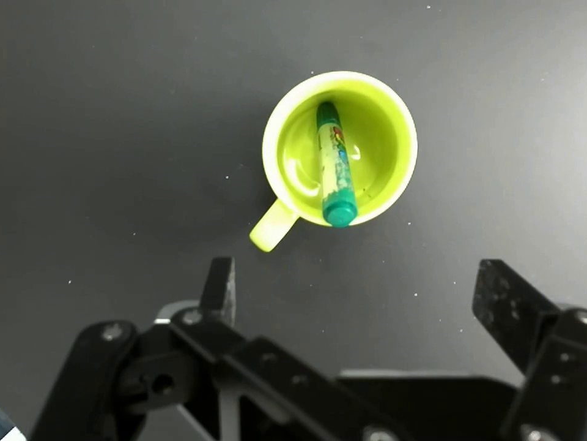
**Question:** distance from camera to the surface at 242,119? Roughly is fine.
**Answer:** 14 in, roughly.

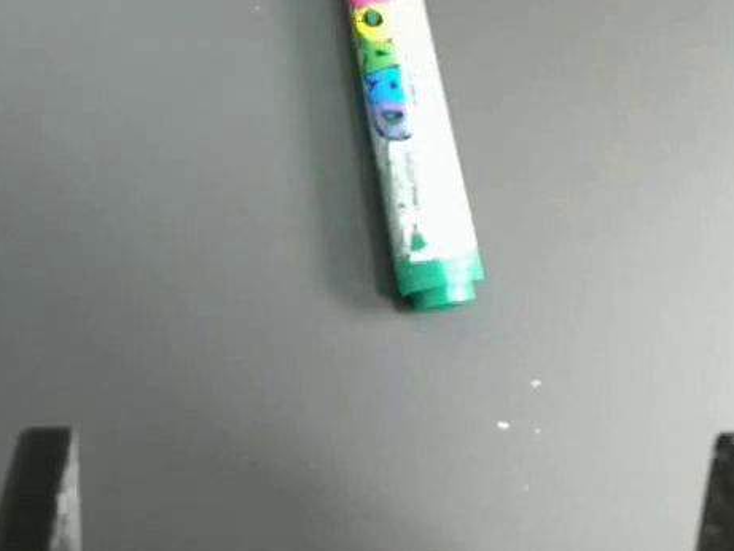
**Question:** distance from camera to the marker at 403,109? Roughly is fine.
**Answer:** 11 in, roughly.

